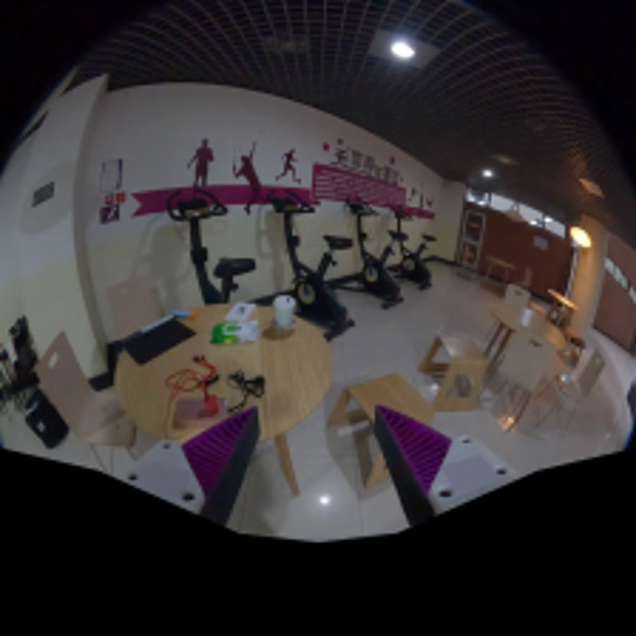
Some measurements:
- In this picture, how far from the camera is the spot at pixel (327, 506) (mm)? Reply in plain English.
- The spot at pixel (327, 506) sits 1055 mm from the camera.
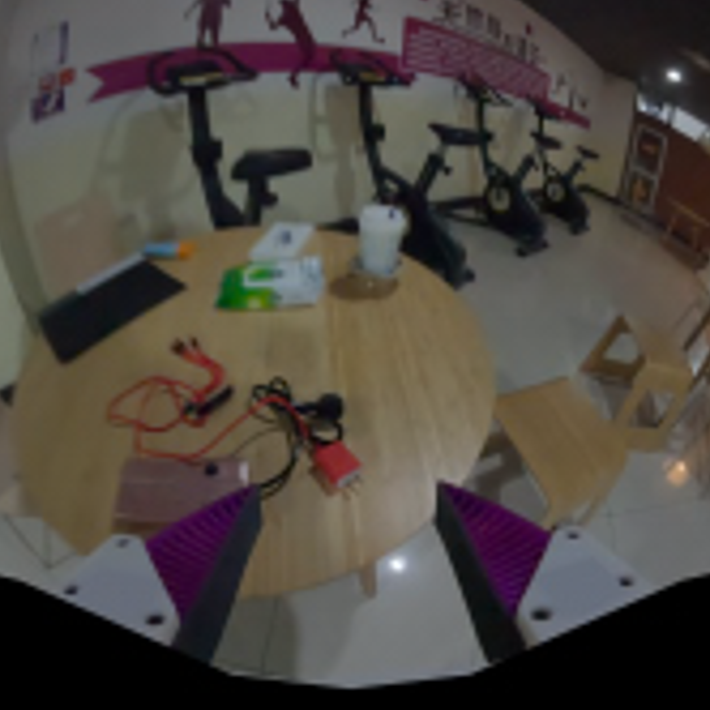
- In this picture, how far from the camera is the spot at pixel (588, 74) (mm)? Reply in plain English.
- The spot at pixel (588, 74) sits 3672 mm from the camera.
